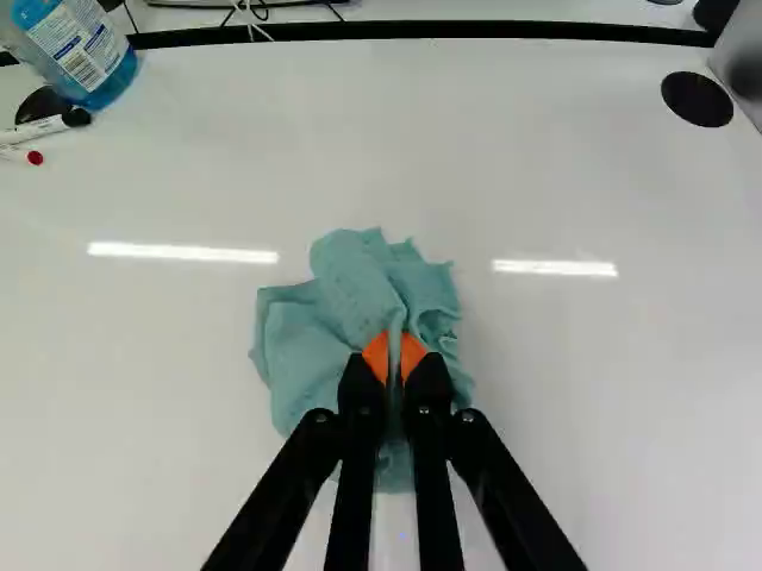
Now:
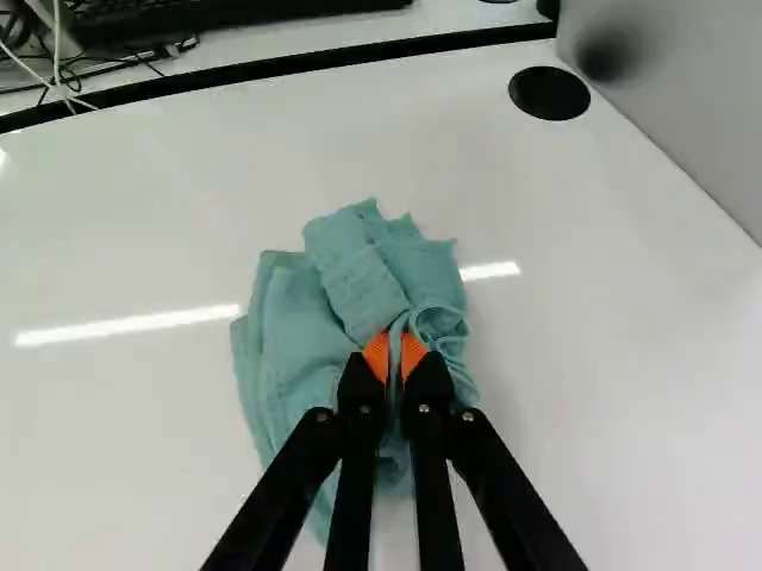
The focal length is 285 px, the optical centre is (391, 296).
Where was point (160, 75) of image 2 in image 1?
[338, 18]
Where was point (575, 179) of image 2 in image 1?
[712, 181]
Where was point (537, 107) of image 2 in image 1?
[686, 110]
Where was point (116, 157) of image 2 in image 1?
[303, 89]
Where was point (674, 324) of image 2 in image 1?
out of view
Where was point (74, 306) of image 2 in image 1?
[276, 210]
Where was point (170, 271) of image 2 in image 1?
[357, 197]
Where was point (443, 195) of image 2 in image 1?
[594, 173]
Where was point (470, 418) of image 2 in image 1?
on the gripper
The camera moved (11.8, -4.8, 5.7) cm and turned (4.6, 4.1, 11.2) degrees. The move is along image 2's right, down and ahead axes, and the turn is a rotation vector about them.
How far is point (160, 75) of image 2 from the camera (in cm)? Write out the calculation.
Same point in image 1: (338, 18)
Lens distortion: too large to triangulate
Estimated depth ≈ 33.5 cm
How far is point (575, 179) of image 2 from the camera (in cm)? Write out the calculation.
Same point in image 1: (712, 181)
Lens distortion: too large to triangulate
Estimated depth ≈ 27.2 cm
